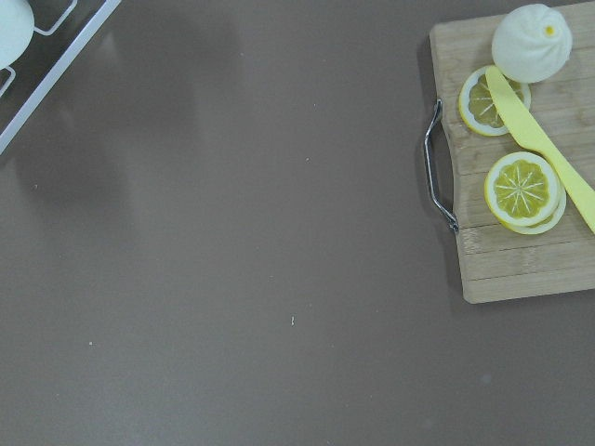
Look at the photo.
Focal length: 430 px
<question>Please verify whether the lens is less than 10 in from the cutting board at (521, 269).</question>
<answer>no</answer>
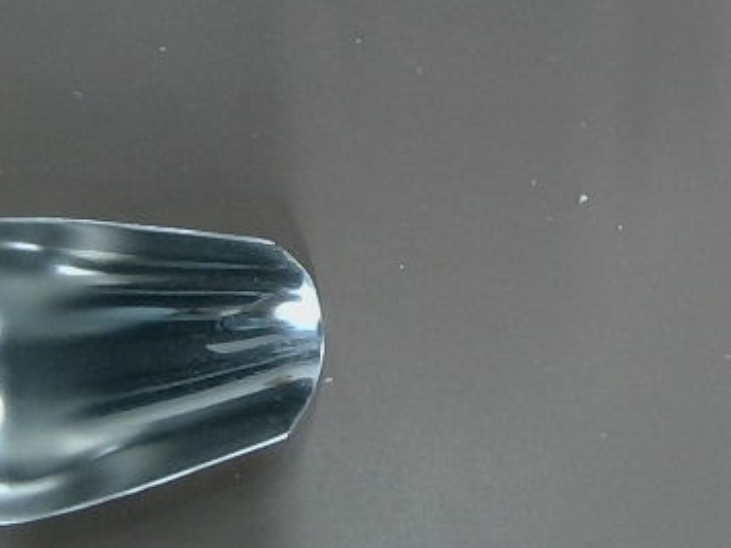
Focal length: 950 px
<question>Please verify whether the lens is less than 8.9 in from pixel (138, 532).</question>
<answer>no</answer>
